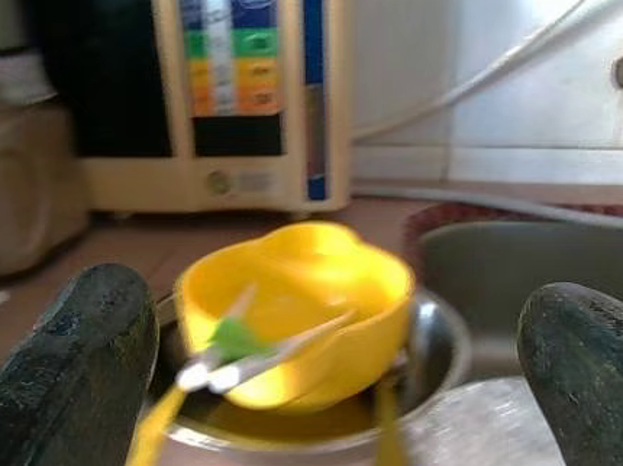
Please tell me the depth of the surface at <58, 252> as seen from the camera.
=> 17.3 inches.
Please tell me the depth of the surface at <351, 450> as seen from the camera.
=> 9.0 inches.
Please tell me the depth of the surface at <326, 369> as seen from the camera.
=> 9.0 inches.
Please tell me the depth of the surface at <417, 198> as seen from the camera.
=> 21.8 inches.
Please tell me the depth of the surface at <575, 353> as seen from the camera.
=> 3.2 inches.
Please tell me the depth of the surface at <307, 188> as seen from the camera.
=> 18.1 inches.
